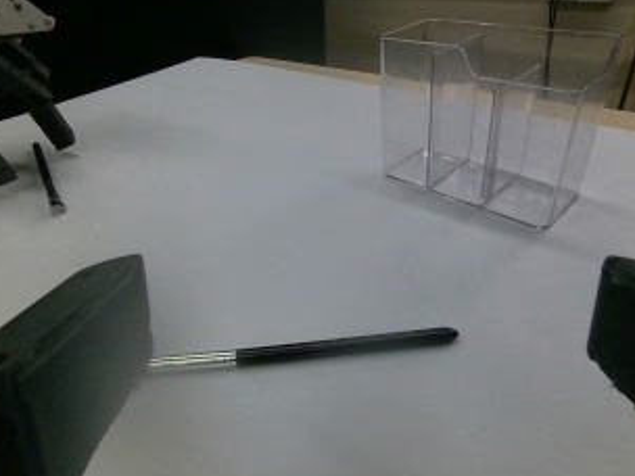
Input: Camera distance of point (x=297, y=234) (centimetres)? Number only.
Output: 29.2
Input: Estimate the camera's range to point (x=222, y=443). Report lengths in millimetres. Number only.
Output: 180
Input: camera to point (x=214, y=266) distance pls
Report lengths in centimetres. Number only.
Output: 27.3
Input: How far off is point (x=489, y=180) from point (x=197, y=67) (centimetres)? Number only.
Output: 51.4
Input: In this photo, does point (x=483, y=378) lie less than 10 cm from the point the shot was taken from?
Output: No.
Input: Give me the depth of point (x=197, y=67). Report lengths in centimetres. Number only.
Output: 65.7
